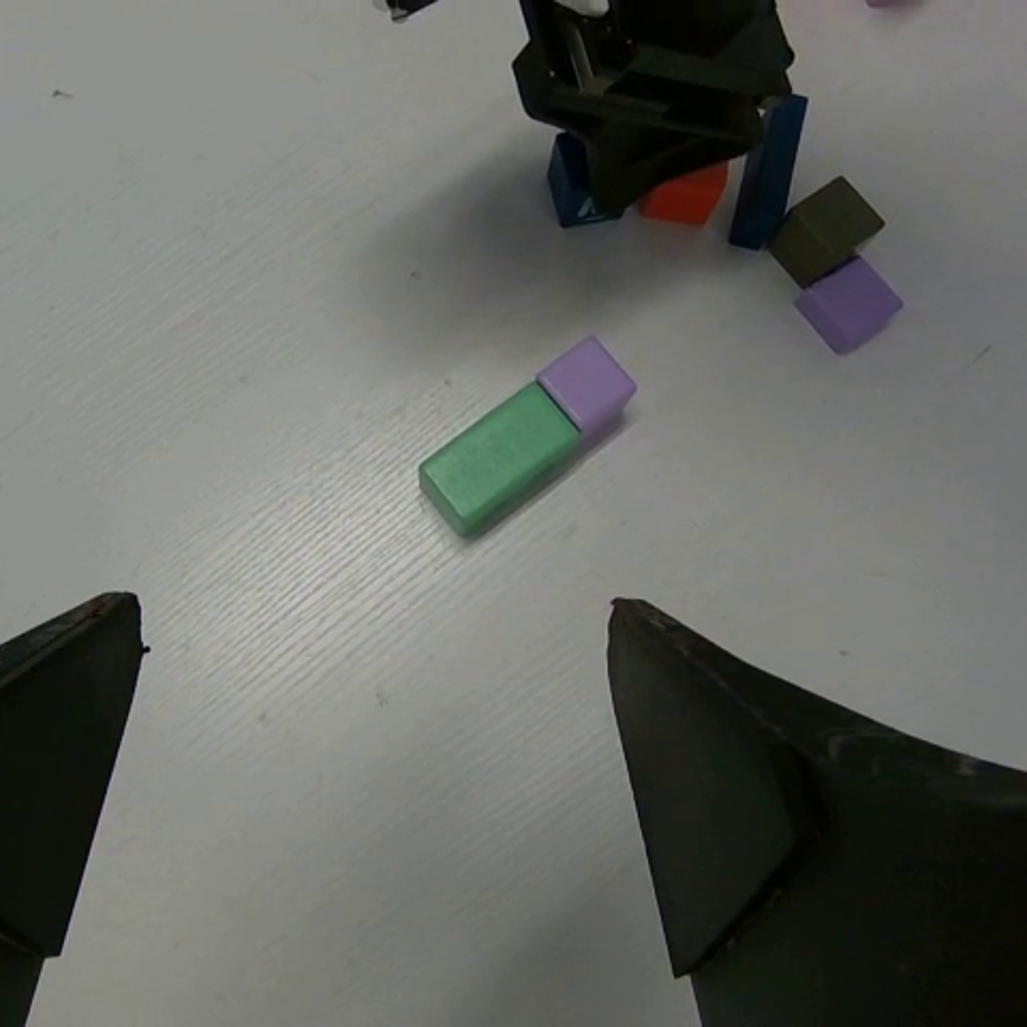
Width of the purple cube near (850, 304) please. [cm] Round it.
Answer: 3 cm
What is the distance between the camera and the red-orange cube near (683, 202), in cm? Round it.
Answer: 37 cm
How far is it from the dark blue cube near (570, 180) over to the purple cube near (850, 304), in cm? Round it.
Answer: 13 cm
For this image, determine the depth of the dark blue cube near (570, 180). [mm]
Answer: 359 mm
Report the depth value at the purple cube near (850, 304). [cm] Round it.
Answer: 35 cm
